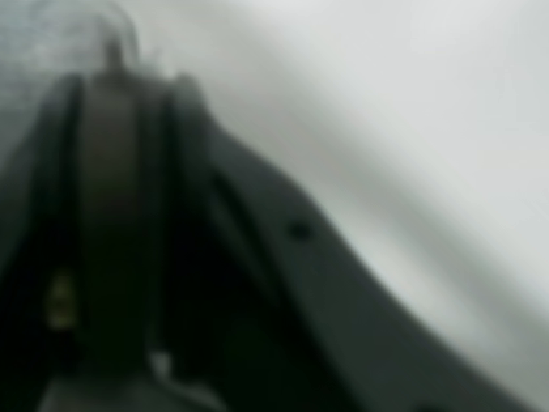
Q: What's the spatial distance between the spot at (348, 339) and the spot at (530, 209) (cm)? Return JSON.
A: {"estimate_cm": 6.5}
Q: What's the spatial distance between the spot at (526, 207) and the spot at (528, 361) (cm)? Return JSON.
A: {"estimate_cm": 2.6}
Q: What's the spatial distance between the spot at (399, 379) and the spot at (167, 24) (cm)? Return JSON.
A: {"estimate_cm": 8.4}
